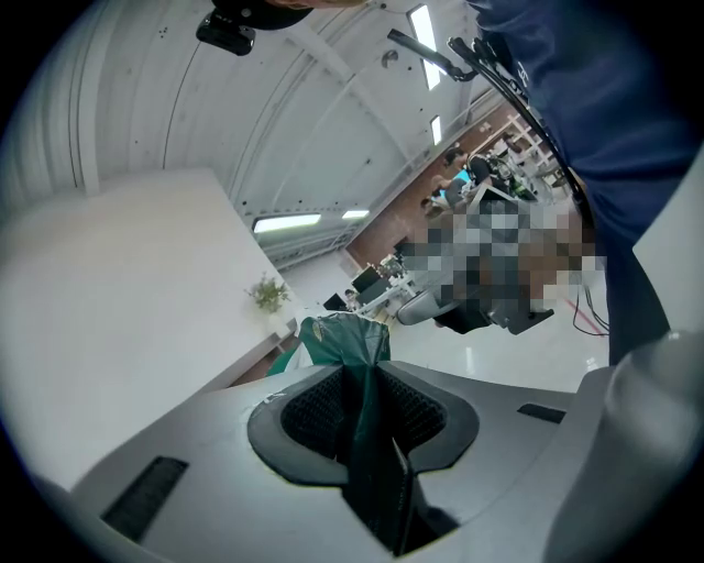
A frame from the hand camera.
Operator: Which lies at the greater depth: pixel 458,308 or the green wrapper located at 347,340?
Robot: Pixel 458,308
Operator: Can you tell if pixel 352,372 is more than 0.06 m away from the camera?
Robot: Yes
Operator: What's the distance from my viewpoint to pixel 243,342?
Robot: 65.6 cm
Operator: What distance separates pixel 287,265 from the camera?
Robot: 367.8 cm
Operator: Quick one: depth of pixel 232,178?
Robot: 133.1 cm
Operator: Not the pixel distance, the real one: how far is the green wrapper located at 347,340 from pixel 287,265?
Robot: 393.7 cm
